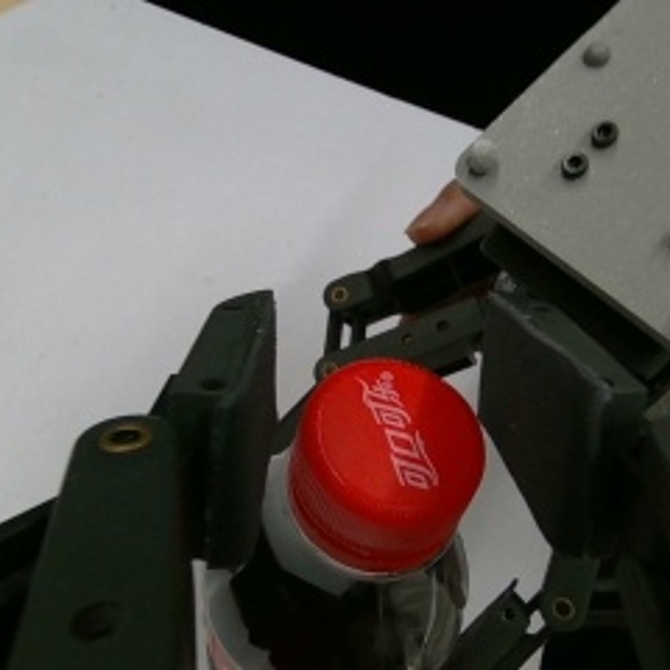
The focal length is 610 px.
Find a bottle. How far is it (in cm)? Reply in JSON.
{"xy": [347, 593], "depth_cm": 11.1}
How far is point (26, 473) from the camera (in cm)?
27.0
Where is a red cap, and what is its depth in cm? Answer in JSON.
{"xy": [386, 453], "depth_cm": 9.6}
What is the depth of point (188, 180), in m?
0.391
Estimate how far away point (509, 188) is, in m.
0.135
